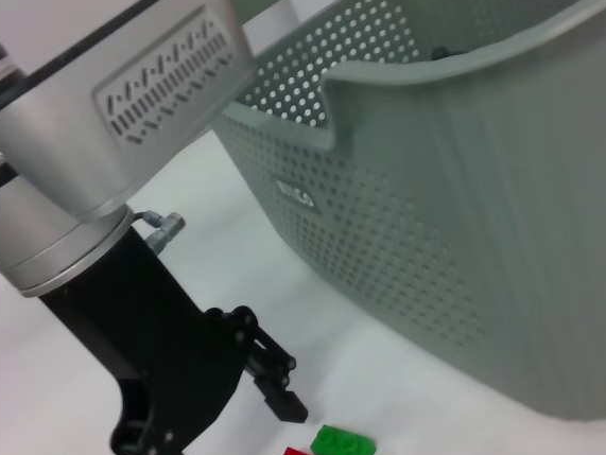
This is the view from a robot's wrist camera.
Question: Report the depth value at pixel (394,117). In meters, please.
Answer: 0.220m or so.

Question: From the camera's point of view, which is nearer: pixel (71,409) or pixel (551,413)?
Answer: That's pixel (551,413).

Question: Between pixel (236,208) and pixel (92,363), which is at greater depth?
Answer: Pixel (236,208) is more distant.

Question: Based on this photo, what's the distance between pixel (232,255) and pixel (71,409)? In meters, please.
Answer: 0.174m

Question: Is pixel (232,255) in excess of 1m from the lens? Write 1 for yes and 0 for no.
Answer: 0

